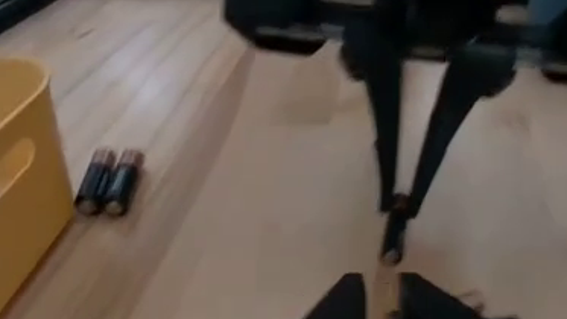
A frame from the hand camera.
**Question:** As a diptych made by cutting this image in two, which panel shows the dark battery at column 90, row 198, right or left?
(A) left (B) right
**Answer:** (A) left

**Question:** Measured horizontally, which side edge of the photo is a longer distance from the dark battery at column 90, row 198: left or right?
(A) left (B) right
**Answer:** (B) right

